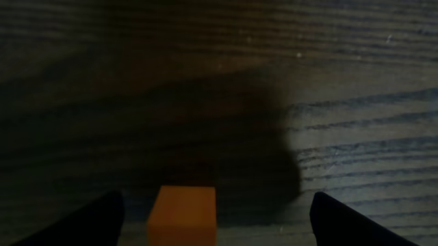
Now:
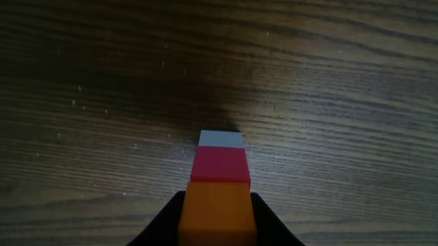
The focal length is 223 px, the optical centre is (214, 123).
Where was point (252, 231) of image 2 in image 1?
on the gripper
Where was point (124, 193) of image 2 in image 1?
[298, 56]
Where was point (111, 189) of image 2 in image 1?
[276, 48]
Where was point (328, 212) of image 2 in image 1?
out of view
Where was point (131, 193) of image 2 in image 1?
[312, 55]
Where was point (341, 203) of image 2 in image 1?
out of view
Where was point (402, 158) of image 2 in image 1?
out of view
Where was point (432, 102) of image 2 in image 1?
out of view
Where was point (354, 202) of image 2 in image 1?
out of view
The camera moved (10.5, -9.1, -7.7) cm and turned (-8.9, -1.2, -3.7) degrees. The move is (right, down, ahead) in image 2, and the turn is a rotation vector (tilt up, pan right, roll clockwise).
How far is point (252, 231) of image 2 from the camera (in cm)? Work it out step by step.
Same point in image 1: it moves with the camera, so can't triangulate
Estimated depth ≈ 7.0 cm
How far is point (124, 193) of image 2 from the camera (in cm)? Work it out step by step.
Same point in image 1: (298, 56)
Lens distortion: small
Corrected for the turn = (298, 56) rotated by (8.9, 1.2, 3.7) degrees = (314, 22)
Disparity in x = 314 - 124 = 190 px
Pixels from centre = 314 - 214 = 100 px
Depth = (focal length · move right - pixels from centre · move ahead) / disparity = (223 · 10.5 - 100 · (-7.7)) / 190 = (2341.5 - (-770)) / 190 = 3111.5 / 190 = 16.4 cm
